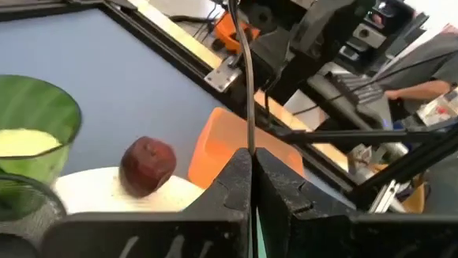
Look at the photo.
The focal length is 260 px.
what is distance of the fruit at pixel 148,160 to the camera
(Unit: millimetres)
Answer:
281 mm
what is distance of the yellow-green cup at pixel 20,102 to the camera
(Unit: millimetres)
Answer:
214 mm
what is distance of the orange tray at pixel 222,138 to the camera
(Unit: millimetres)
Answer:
454 mm
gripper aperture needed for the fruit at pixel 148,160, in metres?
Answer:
0.069 m
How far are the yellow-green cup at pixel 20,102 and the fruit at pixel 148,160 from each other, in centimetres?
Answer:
12.6 cm
